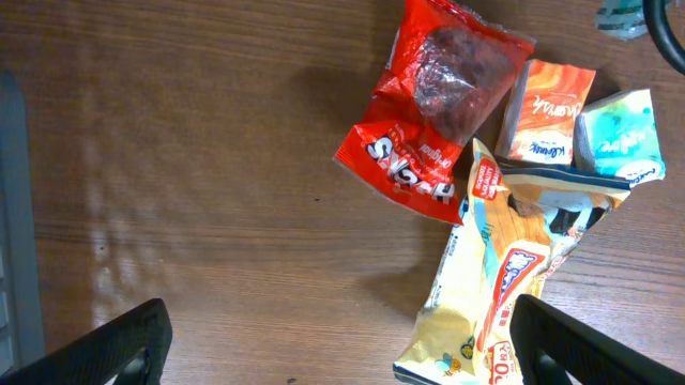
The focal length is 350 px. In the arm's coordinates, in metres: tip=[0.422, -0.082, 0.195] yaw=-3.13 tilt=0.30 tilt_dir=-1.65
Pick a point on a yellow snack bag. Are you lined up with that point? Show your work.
Yellow snack bag: pixel (533, 203)
Where the gripper would land: (336, 195)
Gap right in the image ≈ 0.137 m
Gap up in the image ≈ 0.005 m (measured parallel to the ground, though from here the point appears below the landing spot)
Image right, in the arm's axes = (cos(yaw), sin(yaw)) = (cos(-3.13), sin(-3.13)) = (-1.000, -0.012)
Image up, in the arm's axes = (-sin(yaw), cos(yaw)) = (0.012, -1.000)
Move = gap right × image right + gap up × image up = 0.137 × (-1.000, -0.012) + 0.005 × (0.012, -1.000) = (-0.137, -0.007) m
New position = tip + move = (0.422, -0.082) + (-0.137, -0.007) = (0.285, -0.089) m
Length of the move = √((-0.137)² + (-0.007)²) = 0.137 m
Lined up (within 0.02 m)? 0.137 ≥ 0.02, so no
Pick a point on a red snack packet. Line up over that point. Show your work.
Red snack packet: pixel (457, 59)
Where the gripper would land: (336, 195)
Gap right in the image ≈ 0.083 m
Gap up in the image ≈ 0.104 m
Image right, in the arm's axes = (cos(yaw), sin(yaw)) = (cos(-3.13), sin(-3.13)) = (-1.000, -0.012)
Image up, in the arm's axes = (-sin(yaw), cos(yaw)) = (0.012, -1.000)
Move = gap right × image right + gap up × image up = 0.083 × (-1.000, -0.012) + 0.104 × (0.012, -1.000) = (-0.082, -0.105) m
New position = tip + move = (0.422, -0.082) + (-0.082, -0.105) = (0.340, -0.187) m
Length of the move = √((-0.082)² + (-0.105)²) = 0.133 m
Lined up before moving (within 0.02 m)? 0.133 ≥ 0.02, so no
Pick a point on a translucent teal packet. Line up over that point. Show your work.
Translucent teal packet: pixel (617, 150)
Where the gripper would land: (336, 195)
Gap right in the image ≈ 0.217 m
Gap up in the image ≈ 0.042 m
Image right, in the arm's axes = (cos(yaw), sin(yaw)) = (cos(-3.13), sin(-3.13)) = (-1.000, -0.012)
Image up, in the arm's axes = (-sin(yaw), cos(yaw)) = (0.012, -1.000)
Move = gap right × image right + gap up × image up = 0.217 × (-1.000, -0.012) + 0.042 × (0.012, -1.000) = (-0.216, -0.045) m
New position = tip + move = (0.422, -0.082) + (-0.216, -0.045) = (0.206, -0.127) m
Length of the move = √((-0.216)² + (-0.045)²) = 0.221 m
Lined up before moving (within 0.02 m)? 0.221 ≥ 0.02, so no
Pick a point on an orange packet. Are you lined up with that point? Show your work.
Orange packet: pixel (552, 85)
Where the gripper would land: (336, 195)
Gap right in the image ≈ 0.157 m
Gap up in the image ≈ 0.089 m
Image right, in the arm's axes = (cos(yaw), sin(yaw)) = (cos(-3.13), sin(-3.13)) = (-1.000, -0.012)
Image up, in the arm's axes = (-sin(yaw), cos(yaw)) = (0.012, -1.000)
Move = gap right × image right + gap up × image up = 0.157 × (-1.000, -0.012) + 0.089 × (0.012, -1.000) = (-0.156, -0.091) m
New position = tip + move = (0.422, -0.082) + (-0.156, -0.091) = (0.266, -0.173) m
Length of the move = √((-0.156)² + (-0.091)²) = 0.181 m
Lined up (within 0.02 m)? 0.181 ≥ 0.02, so no
